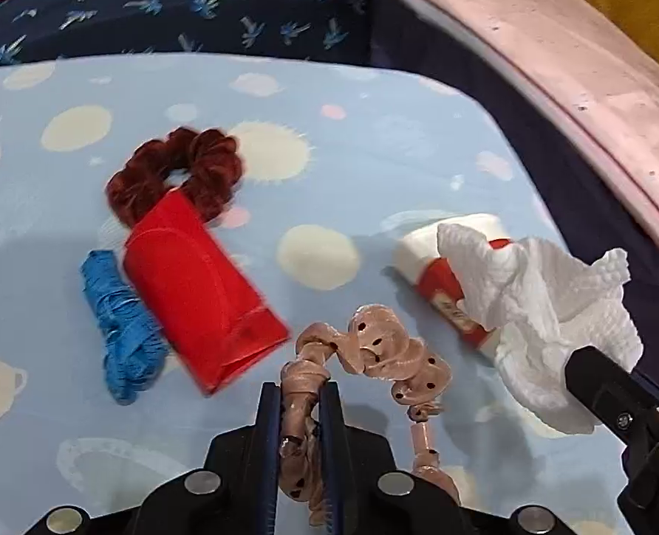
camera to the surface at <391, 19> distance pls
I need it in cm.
Roughly 68.4 centimeters.
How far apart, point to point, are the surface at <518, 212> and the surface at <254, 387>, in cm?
About 24.1 centimeters apart.
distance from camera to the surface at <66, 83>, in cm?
It's about 30.4 centimeters away.
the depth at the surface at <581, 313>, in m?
It's about 0.153 meters away.
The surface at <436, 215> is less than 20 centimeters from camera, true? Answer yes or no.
No.
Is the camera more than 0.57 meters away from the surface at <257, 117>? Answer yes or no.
No.
